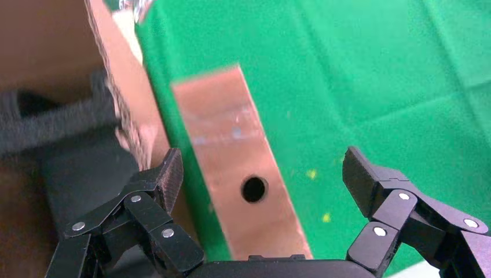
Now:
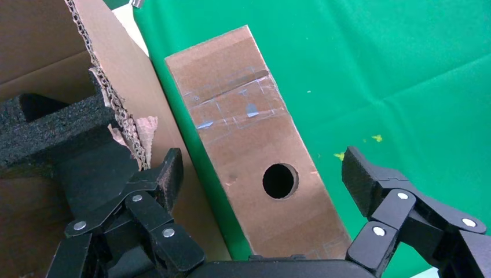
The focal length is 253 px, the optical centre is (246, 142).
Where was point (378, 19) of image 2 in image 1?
[352, 59]
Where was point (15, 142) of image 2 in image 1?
[6, 136]
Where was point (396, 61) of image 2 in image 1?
[364, 96]
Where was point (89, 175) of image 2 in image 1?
[73, 174]
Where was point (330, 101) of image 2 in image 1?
[306, 125]
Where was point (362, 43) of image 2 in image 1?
[337, 78]
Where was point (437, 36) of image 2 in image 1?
[399, 79]
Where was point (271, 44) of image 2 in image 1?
[259, 70]
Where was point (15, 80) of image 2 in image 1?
[17, 78]
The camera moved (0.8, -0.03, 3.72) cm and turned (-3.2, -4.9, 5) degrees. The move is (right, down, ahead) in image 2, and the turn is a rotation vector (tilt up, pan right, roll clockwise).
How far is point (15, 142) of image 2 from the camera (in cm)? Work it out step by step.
In image 1: (6, 136)
Lens distortion: small
Corrected for the turn = (6, 136) rotated by (3.2, 4.9, -5) degrees = (44, 141)
Shift in x = 44 - 15 = 29 px
Pixels from centre = 44 - 246 = -202 px
Depth = (focal length × move right - pixels from centre × move ahead) / shift = (253 × 0.8 - (-202) × 3.72) / 29 = (202.4 - (-751.44)) / 29 = 953.84 / 29 = 32.9 cm
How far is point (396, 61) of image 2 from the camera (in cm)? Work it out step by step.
In image 1: (364, 96)
Lens distortion: small
Corrected for the turn = (364, 96) rotated by (3.2, 4.9, -5) degrees = (388, 67)
Shift in x = 388 - 396 = -8 px, too small to triangulate
Depth by eye ≈ 39.2 cm
